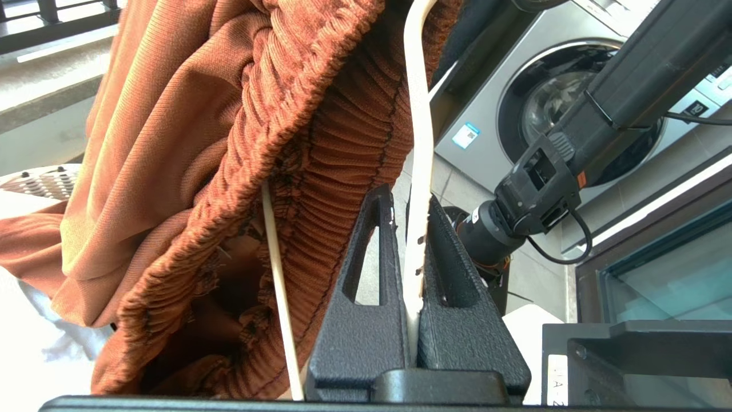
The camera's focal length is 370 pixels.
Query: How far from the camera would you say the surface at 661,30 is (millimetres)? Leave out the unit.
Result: 290
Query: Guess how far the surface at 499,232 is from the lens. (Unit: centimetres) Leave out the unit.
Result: 48.5
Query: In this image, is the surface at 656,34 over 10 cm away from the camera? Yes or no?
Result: yes
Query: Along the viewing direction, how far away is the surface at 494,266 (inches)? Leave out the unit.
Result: 21.1
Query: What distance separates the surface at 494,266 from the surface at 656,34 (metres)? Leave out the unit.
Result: 0.332
